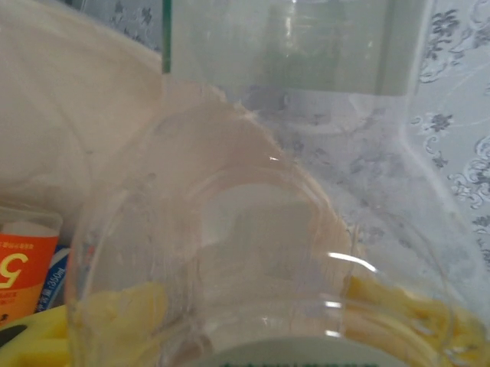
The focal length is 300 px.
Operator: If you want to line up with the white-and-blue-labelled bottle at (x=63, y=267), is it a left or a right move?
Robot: Left.
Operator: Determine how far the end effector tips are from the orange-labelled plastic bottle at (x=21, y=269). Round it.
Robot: Around 4 in.
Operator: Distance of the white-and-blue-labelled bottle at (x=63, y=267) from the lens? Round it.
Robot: Around 7 in.
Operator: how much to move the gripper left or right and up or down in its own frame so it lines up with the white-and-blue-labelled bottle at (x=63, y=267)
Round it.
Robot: Left: 5 in, then down: 2 in.
